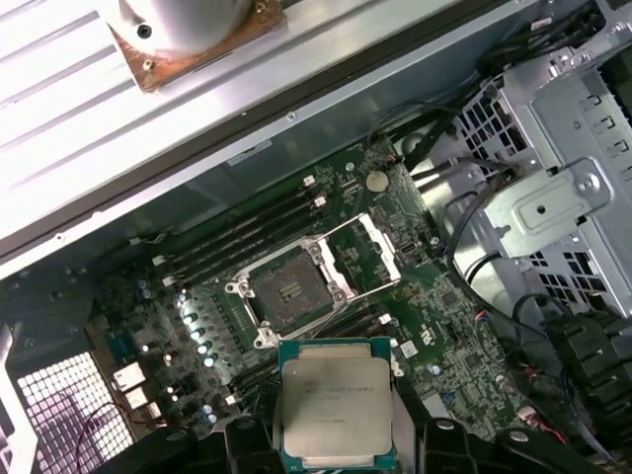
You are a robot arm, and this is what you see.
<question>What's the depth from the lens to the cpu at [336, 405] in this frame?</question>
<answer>Estimated at 0.153 m.</answer>
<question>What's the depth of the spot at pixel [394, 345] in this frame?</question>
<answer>Estimated at 0.330 m.</answer>
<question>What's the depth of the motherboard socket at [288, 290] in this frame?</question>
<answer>Estimated at 0.349 m.</answer>
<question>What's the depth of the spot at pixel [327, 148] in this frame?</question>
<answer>Estimated at 0.328 m.</answer>
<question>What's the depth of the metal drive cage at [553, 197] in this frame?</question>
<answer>Estimated at 0.271 m.</answer>
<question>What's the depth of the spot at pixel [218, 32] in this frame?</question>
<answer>Estimated at 0.362 m.</answer>
